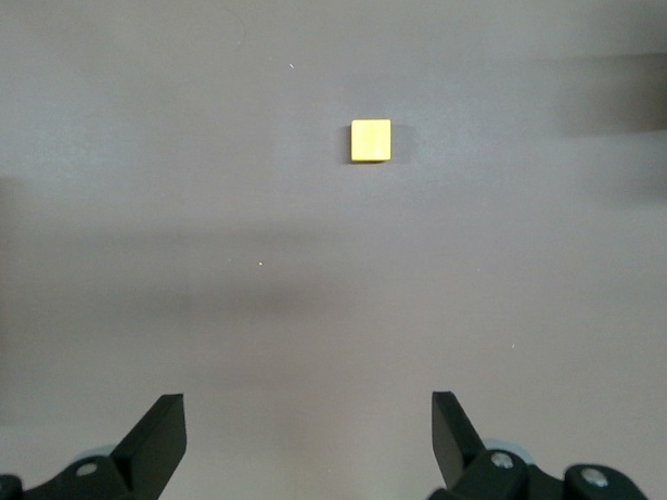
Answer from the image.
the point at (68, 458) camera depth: 0.667 metres
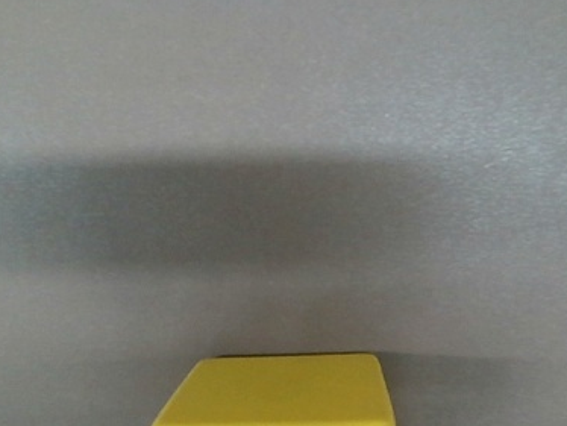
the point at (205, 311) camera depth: 0.160 metres
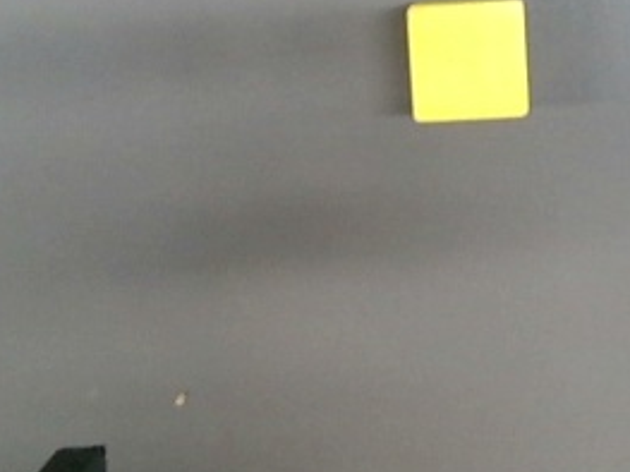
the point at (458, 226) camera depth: 0.448 metres
